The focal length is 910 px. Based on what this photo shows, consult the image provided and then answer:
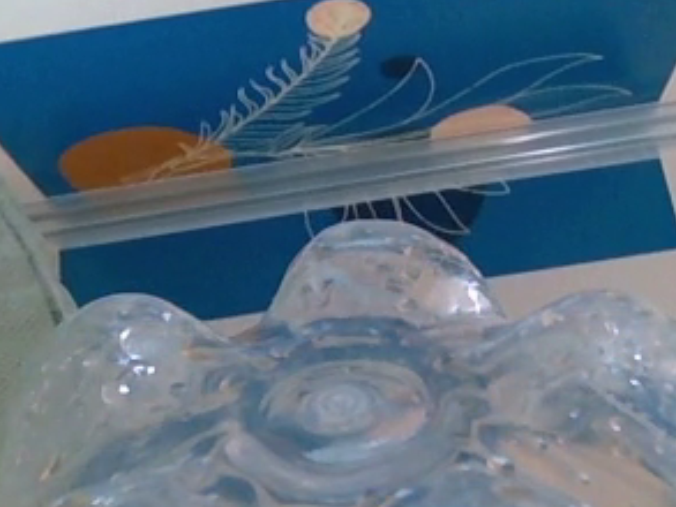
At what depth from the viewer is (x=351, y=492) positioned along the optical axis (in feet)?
0.242

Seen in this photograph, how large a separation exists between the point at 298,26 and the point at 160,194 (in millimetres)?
280

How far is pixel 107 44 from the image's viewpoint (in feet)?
2.257

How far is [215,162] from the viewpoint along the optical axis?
88.6cm

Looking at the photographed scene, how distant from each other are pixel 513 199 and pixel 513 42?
0.193 meters

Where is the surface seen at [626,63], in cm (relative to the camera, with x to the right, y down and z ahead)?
(26.1, -17.2, 81.5)

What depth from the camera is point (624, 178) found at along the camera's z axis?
0.903m

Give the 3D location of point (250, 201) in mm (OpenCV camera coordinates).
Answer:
(-88, -52, 910)

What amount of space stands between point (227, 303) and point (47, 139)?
22.9 cm

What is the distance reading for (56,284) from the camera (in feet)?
1.335

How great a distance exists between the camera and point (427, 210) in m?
0.907

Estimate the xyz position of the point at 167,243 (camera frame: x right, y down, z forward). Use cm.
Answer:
(-17.2, -1.0, 91.6)

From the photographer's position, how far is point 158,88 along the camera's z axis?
754 mm

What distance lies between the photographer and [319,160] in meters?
0.899

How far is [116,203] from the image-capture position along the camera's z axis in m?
0.907
